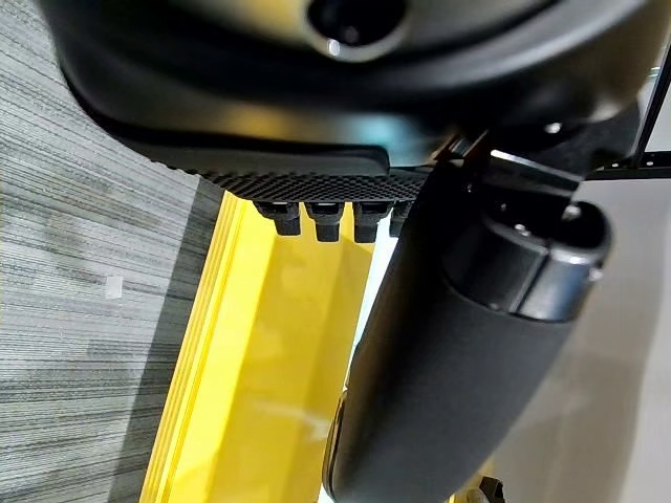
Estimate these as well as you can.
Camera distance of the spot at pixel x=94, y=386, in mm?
578 millimetres
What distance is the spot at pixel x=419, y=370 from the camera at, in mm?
62 millimetres
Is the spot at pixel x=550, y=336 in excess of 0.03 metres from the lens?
yes
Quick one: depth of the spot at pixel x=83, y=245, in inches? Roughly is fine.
21 inches
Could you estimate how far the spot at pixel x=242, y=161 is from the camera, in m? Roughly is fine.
0.06 metres
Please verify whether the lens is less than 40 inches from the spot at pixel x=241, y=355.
yes
